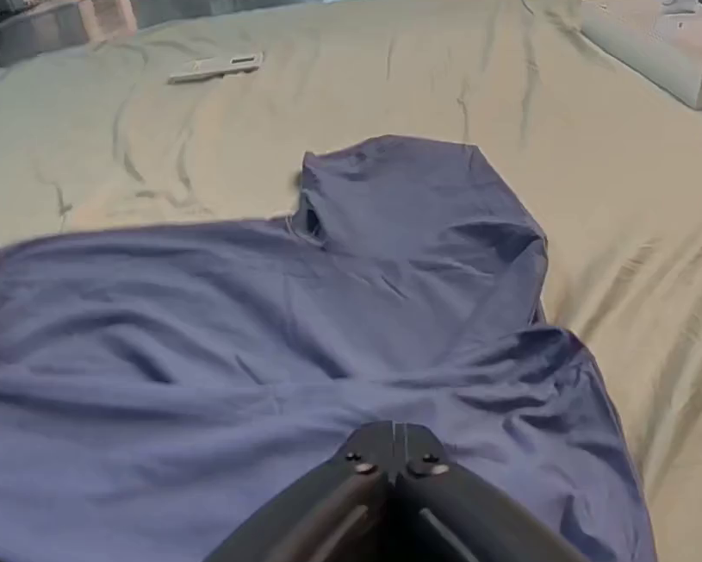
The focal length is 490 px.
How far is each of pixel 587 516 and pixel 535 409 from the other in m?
0.069

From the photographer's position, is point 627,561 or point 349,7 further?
point 349,7

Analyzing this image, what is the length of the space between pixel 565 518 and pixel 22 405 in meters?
0.368

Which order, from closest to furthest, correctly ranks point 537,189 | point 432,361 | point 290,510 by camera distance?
1. point 290,510
2. point 432,361
3. point 537,189

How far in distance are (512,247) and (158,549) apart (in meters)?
0.309

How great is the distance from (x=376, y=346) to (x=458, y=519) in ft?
0.785

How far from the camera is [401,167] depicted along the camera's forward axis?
45.5 centimetres

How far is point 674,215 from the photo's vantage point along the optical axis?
364 mm

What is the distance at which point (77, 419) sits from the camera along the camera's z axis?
306 mm

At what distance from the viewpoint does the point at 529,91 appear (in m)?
0.548

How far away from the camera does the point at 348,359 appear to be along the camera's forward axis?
1.018 feet

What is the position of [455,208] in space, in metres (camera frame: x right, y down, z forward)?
(0.088, -0.061, 0.403)

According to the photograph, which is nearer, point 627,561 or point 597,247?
point 627,561

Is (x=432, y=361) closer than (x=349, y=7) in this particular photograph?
Yes

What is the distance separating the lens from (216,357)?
0.330 m

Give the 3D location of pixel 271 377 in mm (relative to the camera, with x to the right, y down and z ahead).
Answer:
(-52, 63, 315)

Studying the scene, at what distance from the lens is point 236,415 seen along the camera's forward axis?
0.297m

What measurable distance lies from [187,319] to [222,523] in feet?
0.544

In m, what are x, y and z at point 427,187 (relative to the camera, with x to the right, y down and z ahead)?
(0.069, -0.084, 0.432)

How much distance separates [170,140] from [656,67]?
25.22 inches

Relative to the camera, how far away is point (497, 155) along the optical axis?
1.511 ft

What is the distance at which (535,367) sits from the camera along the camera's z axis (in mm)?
273

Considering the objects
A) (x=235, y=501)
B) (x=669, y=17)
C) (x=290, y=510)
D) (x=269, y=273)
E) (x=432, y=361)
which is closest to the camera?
(x=290, y=510)
